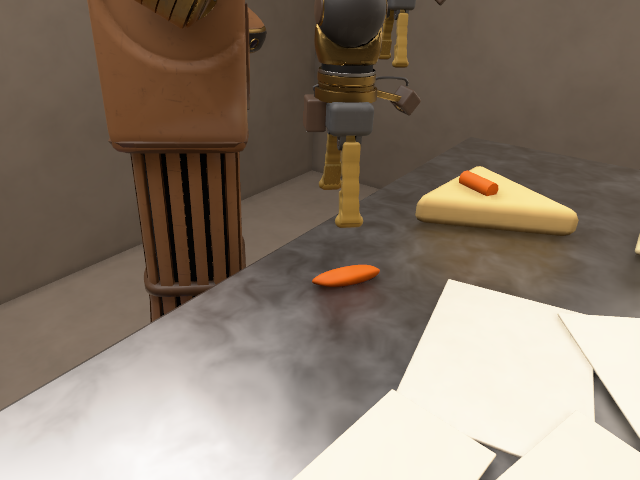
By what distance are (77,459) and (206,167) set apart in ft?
2.013

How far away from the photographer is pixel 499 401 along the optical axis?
47.0 cm

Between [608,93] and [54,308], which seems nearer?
[54,308]

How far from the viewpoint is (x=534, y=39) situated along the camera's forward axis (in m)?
2.220

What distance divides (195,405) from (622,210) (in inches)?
33.67

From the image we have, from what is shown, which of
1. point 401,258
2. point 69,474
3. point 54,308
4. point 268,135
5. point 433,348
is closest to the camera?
point 69,474

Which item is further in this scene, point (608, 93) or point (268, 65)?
point (268, 65)

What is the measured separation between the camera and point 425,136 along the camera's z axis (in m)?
2.711

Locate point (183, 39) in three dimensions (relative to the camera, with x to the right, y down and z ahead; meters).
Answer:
(-0.218, -0.320, 0.767)

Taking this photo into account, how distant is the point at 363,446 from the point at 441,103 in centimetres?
243.5

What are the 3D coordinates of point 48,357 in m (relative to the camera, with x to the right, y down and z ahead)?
(-0.901, 0.390, 1.592)

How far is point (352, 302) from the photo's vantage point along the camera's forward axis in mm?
617

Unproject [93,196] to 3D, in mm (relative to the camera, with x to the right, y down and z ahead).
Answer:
(-953, -183, 2018)

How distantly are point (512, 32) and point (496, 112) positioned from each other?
0.374 metres

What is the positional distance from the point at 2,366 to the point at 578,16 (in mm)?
2613

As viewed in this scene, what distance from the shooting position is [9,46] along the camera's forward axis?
1.606 m

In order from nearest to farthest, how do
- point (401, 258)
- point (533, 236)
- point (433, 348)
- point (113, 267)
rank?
point (433, 348)
point (401, 258)
point (533, 236)
point (113, 267)

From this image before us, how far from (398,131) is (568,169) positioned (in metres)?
1.752

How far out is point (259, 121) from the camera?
2.713 m

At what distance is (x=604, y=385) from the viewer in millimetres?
493

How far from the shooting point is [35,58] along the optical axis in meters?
1.681

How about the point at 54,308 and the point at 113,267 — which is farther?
the point at 113,267

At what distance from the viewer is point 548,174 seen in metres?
1.079
